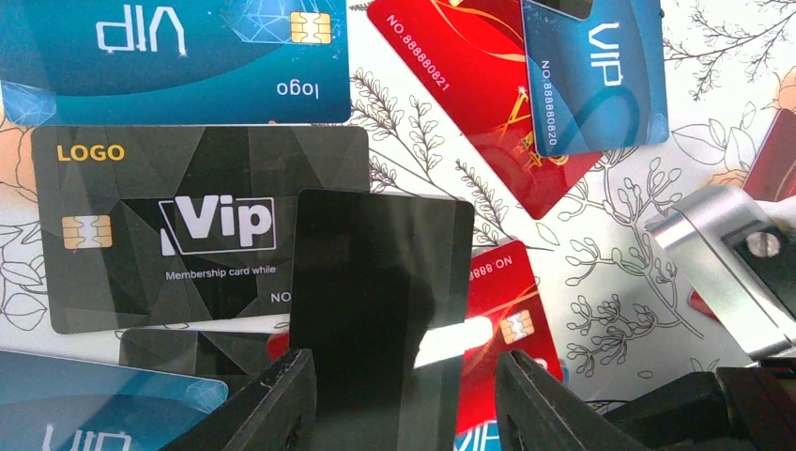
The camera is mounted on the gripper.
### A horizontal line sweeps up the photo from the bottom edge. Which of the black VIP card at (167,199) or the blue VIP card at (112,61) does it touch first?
the black VIP card

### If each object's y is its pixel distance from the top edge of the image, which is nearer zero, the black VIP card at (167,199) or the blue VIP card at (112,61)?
the blue VIP card

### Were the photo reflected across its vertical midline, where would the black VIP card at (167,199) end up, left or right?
right

